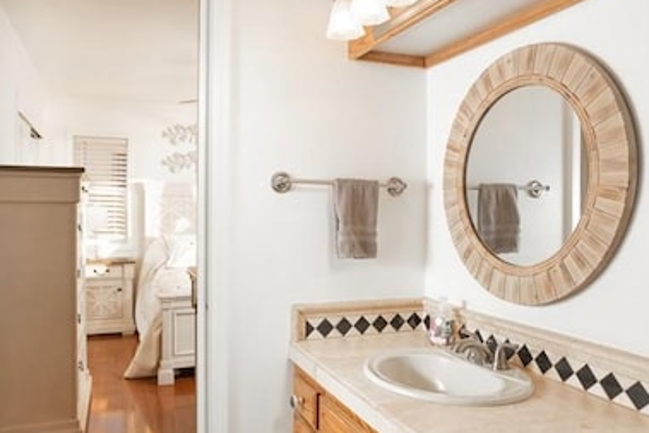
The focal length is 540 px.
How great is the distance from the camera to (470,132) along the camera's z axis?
6.19 feet

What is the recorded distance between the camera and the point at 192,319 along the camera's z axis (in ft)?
13.7

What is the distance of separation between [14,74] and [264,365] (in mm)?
2980

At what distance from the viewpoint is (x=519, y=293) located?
5.41 ft

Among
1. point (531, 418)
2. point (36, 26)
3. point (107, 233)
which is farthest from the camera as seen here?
point (107, 233)

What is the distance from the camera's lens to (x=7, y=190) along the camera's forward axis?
288 centimetres

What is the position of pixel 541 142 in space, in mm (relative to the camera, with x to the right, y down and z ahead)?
(646, -216, 1597)

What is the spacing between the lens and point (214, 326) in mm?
1925

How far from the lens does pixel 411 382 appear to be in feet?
5.72

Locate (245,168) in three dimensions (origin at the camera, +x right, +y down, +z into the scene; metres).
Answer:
(-0.28, -0.17, 1.98)

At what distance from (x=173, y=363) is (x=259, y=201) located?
2640mm

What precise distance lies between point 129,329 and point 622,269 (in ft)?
17.6

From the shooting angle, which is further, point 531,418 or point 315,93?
point 315,93

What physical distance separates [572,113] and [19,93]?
150 inches

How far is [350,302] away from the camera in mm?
2098

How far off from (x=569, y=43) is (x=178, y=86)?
14.0 feet

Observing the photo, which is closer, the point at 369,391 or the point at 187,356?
the point at 369,391

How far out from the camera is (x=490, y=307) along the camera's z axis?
183 cm

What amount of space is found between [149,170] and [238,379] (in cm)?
451

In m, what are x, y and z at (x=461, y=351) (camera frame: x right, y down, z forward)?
(0.43, 0.43, 1.67)

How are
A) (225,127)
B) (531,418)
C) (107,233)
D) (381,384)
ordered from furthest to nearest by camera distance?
(107,233), (225,127), (381,384), (531,418)

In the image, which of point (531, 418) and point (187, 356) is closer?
point (531, 418)

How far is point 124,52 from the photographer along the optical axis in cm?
419
